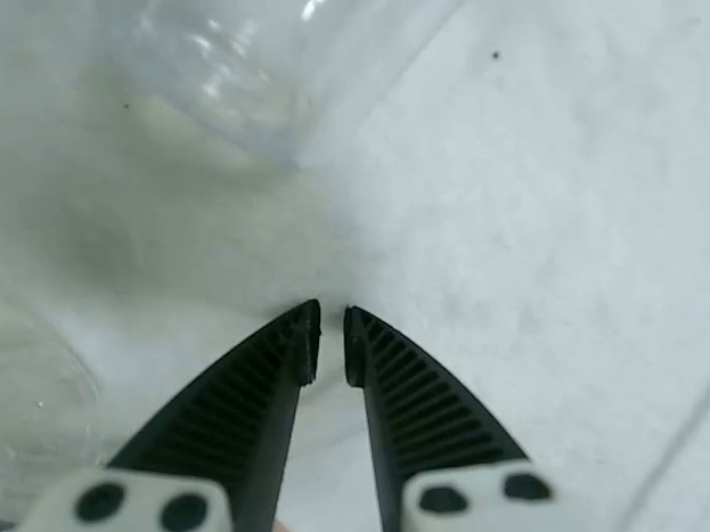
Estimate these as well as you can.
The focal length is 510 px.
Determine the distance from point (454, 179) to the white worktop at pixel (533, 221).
2.4 cm
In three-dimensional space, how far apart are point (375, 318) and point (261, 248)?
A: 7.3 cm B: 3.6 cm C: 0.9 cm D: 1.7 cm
B
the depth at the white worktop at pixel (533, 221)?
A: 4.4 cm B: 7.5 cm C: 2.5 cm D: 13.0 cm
D
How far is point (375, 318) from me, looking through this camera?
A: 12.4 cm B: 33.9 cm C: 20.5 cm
A
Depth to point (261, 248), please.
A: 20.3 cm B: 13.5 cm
B
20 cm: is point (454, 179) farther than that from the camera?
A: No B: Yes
A
